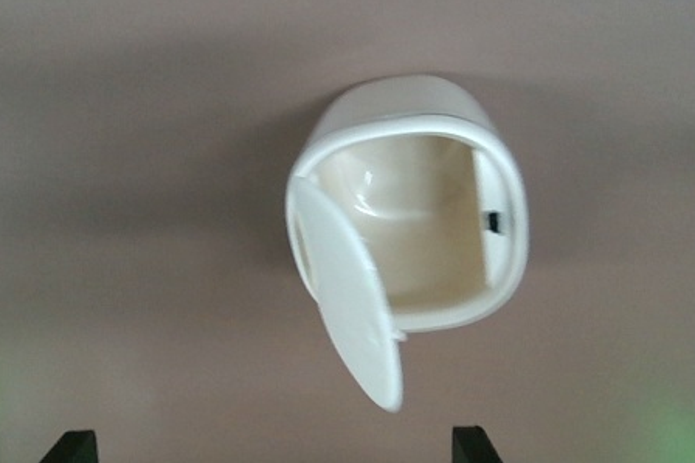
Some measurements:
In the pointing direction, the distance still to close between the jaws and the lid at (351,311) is 7.6 in.
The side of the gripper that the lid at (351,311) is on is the right.
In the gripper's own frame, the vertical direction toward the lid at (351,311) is down.
